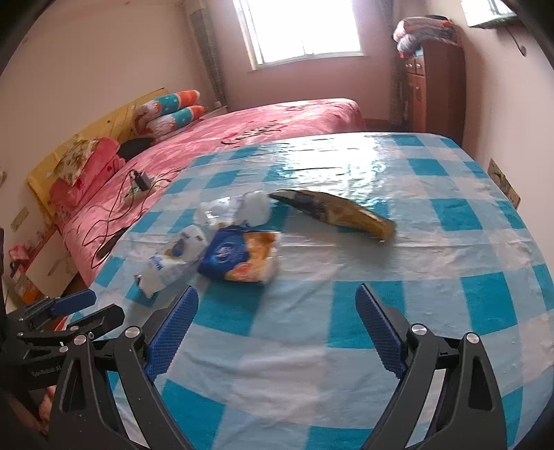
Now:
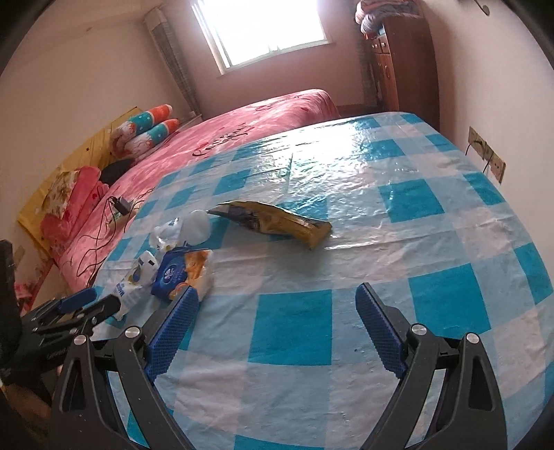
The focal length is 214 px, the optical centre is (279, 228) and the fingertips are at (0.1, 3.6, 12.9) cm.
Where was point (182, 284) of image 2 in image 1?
[243, 264]
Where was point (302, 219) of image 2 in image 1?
[375, 215]
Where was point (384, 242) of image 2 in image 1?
[440, 245]
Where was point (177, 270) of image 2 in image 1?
[236, 249]
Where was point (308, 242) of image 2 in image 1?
[380, 237]
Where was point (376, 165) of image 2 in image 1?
[425, 180]
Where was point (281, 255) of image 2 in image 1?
[351, 246]
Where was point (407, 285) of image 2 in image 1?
[459, 282]
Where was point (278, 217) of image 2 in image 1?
[351, 210]
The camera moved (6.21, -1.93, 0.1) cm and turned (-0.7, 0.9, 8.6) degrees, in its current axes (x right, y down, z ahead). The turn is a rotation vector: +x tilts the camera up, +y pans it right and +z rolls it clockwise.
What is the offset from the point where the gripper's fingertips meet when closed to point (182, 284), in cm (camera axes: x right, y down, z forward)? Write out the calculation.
In image 1: (243, 264)
Lens distortion: too large to triangulate
Depth ≈ 18.3 cm
Right of the camera ≈ -9.2 cm
Down from the camera ≈ 5.3 cm
Offset = (right, down, depth) - fingertips = (-9.2, 5.3, 18.3) - (0.1, 3.6, 12.9) = (-9.3, 1.7, 5.4) cm
If I closed now, would that point be between the fingertips? no
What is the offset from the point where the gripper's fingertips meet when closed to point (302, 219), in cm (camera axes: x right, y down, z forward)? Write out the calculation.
In image 1: (375, 215)
Lens distortion: too large to triangulate
Depth ≈ 18.0 cm
Right of the camera = (x - centre x) * depth / focal length = (302 - 279) * 18.0 / 214 = 1.9 cm
Down from the camera = (y - centre y) * depth / focal length = (219 - 228) * 18.0 / 214 = -0.8 cm
Offset = (right, down, depth) - fingertips = (1.9, -0.8, 18.0) - (0.1, 3.6, 12.9) = (1.8, -4.4, 5.1) cm
If I closed now, would that point be between the fingertips? no
